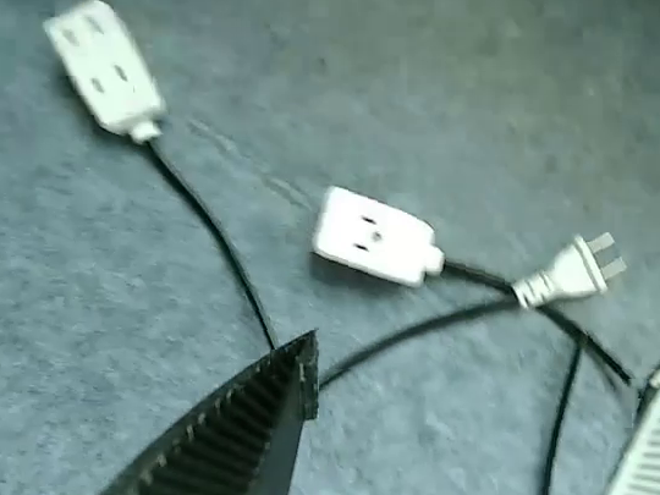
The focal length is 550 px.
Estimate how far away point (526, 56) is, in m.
0.26
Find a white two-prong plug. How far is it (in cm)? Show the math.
Location: (575, 274)
Opposite edges: (556, 256), (585, 296)
Span in the image = √((585 - 556)² + (296 - 256)²) = 49 px
Actual span ≈ 2.3 cm
Distance = focal length · actual span / span in the image = 550 · 2.3 / 49 = 25.8 cm
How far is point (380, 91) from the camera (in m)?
0.26
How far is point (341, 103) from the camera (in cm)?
26.2
